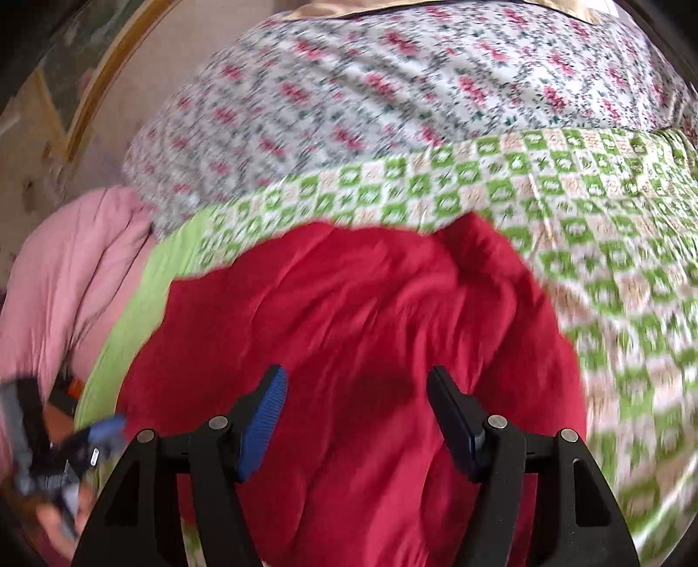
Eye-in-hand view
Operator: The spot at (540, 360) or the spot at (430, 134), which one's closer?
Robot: spot at (540, 360)
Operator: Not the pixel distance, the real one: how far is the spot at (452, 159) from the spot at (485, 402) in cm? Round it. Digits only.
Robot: 37
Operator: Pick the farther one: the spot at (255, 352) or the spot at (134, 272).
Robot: spot at (134, 272)
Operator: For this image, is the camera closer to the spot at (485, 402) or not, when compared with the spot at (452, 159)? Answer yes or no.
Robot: Yes.
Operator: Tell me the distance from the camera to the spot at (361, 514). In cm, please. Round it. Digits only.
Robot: 10
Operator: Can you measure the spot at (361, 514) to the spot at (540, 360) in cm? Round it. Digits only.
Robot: 12
